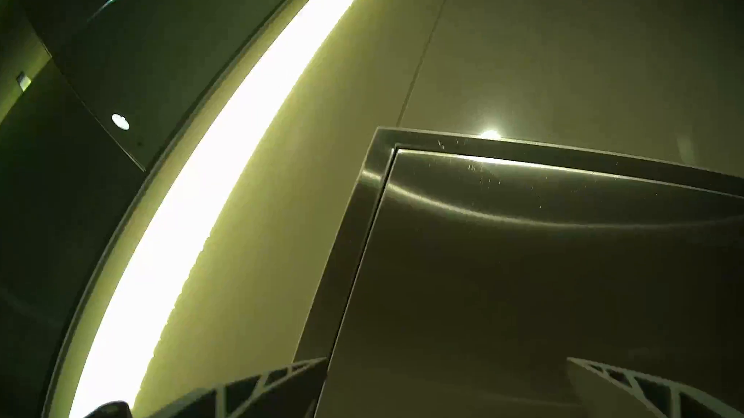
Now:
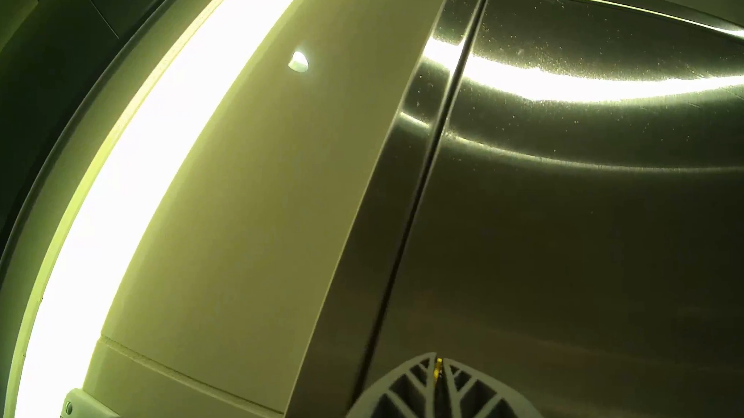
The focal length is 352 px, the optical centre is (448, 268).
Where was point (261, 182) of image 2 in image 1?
[236, 317]
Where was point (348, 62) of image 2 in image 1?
[295, 219]
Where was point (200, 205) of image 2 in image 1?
[194, 333]
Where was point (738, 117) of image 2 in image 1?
[574, 246]
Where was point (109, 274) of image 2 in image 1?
[131, 382]
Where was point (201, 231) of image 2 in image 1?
[196, 353]
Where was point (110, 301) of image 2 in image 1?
[133, 402]
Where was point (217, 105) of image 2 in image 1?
[200, 251]
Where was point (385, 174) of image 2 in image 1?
[319, 312]
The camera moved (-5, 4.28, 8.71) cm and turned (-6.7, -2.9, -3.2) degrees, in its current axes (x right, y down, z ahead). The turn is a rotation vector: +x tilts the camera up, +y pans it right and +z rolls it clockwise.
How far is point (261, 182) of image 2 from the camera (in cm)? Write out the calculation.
Same point in image 1: (236, 317)
Lens distortion: too large to triangulate
Depth by eye ≈ 17.6 cm
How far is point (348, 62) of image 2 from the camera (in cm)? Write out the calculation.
Same point in image 1: (295, 219)
Lens distortion: too large to triangulate
Depth by eye ≈ 20.3 cm
